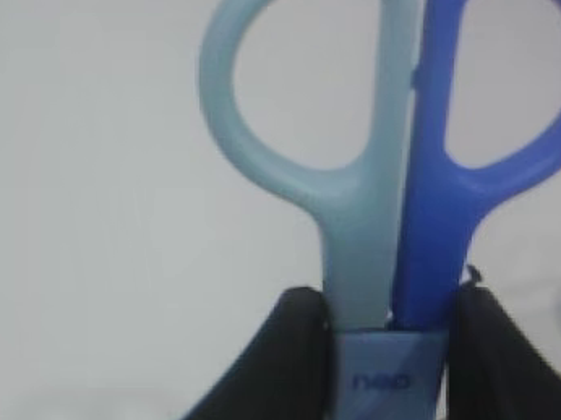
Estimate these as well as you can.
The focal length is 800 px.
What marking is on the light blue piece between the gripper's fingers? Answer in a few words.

Small dark lettering, blurry

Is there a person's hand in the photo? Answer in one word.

No

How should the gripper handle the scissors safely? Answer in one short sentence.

Keep a firm grip on them and keep the blades pointed away from people.

Of the point at (501, 415) and the point at (133, 284), which sits deeper in the scene?

the point at (133, 284)

Estimate depth: the point at (248, 320). (Unit: inches)

14.7 inches

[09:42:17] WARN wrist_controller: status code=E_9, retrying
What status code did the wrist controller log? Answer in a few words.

E_9

What's the depth of the point at (487, 266) in this frame? (Unit: inches)

15.8 inches

Say the depth of the scissors seen at (406, 98). (Unit: inches)

3.9 inches

